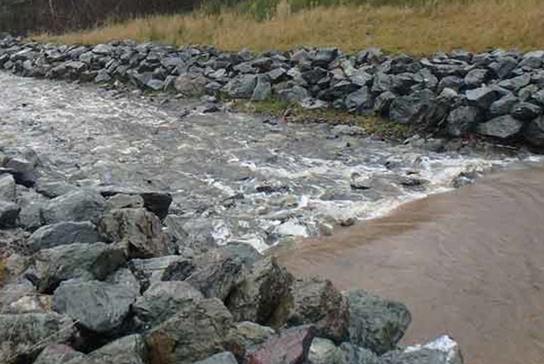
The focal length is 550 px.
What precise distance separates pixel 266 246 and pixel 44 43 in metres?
13.8

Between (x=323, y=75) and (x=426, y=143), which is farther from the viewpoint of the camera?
(x=323, y=75)

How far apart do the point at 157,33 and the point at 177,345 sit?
479 inches

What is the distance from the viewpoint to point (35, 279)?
2.56m

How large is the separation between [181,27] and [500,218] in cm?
1072

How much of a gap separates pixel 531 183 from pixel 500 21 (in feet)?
18.9

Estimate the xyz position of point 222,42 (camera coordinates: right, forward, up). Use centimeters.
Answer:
(-103, 1126, 292)

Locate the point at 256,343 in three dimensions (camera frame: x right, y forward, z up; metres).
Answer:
(-0.06, 2.09, -0.60)

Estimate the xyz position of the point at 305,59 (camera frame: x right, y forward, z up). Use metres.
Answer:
(0.54, 8.72, 1.98)

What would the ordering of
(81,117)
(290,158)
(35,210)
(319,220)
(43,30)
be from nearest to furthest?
(35,210) → (319,220) → (290,158) → (81,117) → (43,30)

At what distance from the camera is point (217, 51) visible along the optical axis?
10.5m

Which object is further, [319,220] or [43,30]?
[43,30]

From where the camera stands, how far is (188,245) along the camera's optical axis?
12.0ft

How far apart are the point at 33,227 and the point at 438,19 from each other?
965cm

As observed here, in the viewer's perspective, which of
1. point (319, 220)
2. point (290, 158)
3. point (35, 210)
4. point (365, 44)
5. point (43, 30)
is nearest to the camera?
point (35, 210)

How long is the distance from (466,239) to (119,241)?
2.37 m

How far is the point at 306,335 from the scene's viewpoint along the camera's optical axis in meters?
1.95

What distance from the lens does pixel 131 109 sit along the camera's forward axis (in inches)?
331

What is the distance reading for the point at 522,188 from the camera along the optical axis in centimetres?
483

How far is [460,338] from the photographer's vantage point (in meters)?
2.80

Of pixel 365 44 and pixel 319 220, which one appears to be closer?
pixel 319 220

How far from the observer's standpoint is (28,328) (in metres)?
1.97

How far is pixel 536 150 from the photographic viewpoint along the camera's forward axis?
5947 millimetres
